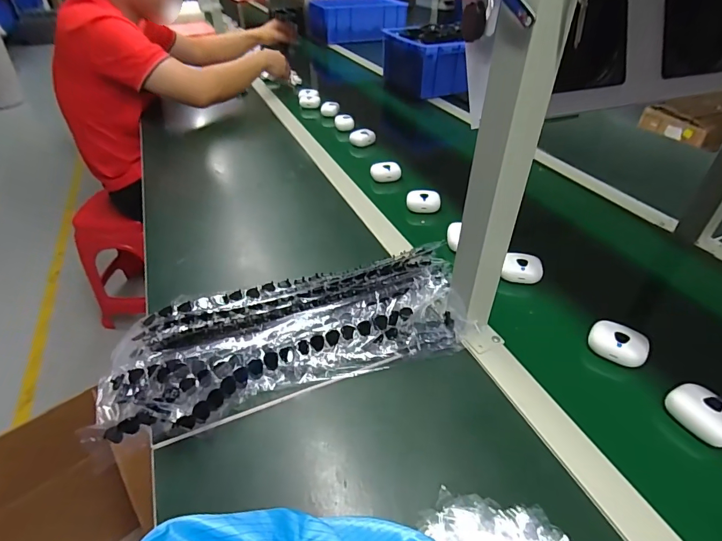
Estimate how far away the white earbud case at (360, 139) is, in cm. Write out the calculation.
Edge pixels: (348, 138), (376, 138)
Real size ≈ 6.5 cm
Size in pixels = 376 - 348 = 28 px
Focal length ≈ 410 px
Distance from the camera = focal length * real size / size in pixels = 410 * 6.5 / 28 = 95.2 cm
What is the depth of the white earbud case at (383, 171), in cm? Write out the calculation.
Edge pixels: (369, 171), (401, 171)
Real size ≈ 6.4 cm
Size in pixels = 401 - 369 = 32 px
Distance from the camera = focal length * real size / size in pixels = 410 * 6.4 / 32 = 82.0 cm
